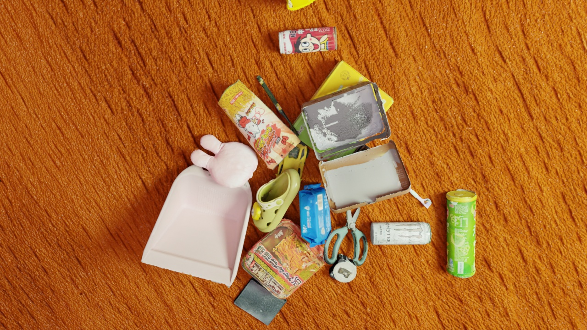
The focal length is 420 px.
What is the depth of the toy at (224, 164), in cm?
104.9
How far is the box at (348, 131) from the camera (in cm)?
92.8
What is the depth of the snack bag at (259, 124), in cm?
100.3
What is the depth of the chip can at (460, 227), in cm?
106.8
